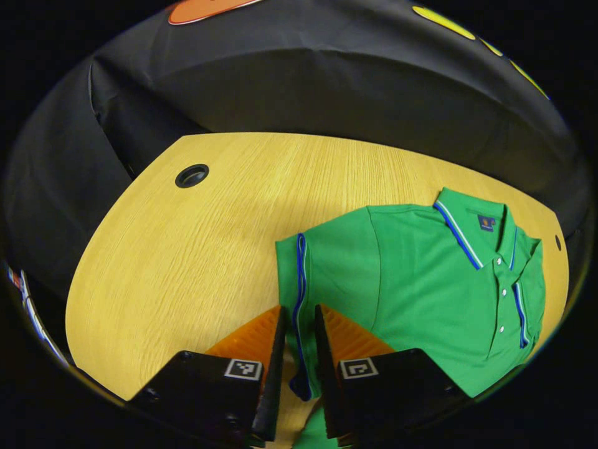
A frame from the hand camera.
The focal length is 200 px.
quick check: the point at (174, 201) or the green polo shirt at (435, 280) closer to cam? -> the green polo shirt at (435, 280)
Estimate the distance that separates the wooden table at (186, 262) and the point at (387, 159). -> 29.3 centimeters
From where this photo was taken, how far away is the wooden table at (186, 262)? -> 16.6 centimeters
